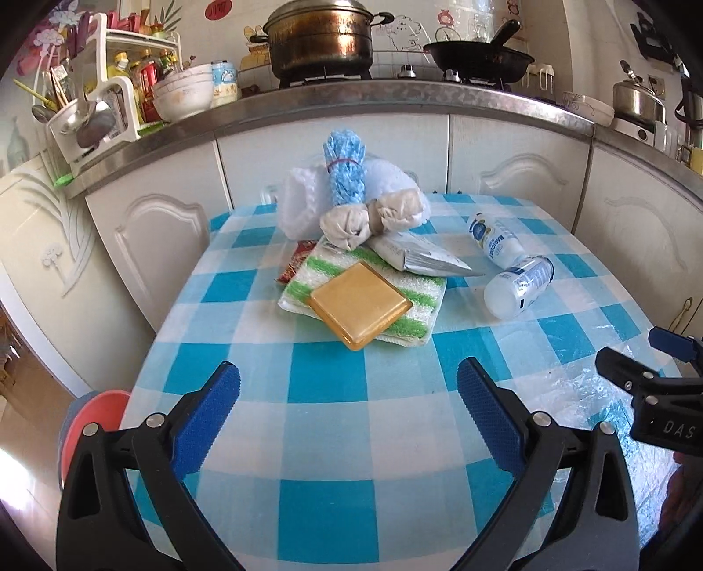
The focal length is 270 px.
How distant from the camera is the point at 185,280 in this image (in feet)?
1.824

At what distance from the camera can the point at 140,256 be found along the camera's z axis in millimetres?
503

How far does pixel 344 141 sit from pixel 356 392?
0.239 meters

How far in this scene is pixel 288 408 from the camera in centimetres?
16.9

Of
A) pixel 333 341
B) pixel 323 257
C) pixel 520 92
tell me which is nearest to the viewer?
pixel 333 341

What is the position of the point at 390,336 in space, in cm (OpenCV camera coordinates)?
(3.2, 3.7, 19.8)

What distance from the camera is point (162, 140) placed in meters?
0.339

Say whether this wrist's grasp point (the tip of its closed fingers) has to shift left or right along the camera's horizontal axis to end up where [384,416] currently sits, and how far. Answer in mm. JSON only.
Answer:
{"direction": "right", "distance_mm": 25}

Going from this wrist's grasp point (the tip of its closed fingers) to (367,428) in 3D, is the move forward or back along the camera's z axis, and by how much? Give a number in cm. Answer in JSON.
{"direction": "forward", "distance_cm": 2.5}

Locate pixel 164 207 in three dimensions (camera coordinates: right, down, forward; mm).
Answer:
(-373, -163, 441)

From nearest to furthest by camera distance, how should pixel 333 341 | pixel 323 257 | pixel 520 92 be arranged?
pixel 333 341
pixel 323 257
pixel 520 92

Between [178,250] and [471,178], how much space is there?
62.9 centimetres

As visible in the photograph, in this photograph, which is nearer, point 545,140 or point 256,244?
point 256,244

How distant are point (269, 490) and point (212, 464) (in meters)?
0.044

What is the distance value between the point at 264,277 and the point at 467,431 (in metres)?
0.246

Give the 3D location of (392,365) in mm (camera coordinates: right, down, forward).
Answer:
(33, 59, 192)

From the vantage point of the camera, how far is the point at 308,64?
0.429m

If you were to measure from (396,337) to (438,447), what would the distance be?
0.286 ft

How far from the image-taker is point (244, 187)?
0.442m

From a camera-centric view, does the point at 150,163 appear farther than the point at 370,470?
Yes

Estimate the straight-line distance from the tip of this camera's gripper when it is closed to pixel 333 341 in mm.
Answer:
85

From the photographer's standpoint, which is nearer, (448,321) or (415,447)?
(415,447)

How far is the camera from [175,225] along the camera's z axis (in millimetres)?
468

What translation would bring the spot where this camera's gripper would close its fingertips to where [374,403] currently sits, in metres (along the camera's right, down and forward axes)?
(0.019, 0.044, 0.039)

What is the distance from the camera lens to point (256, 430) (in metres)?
0.155

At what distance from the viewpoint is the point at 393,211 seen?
22.8 cm

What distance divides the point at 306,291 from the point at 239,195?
13.02 inches
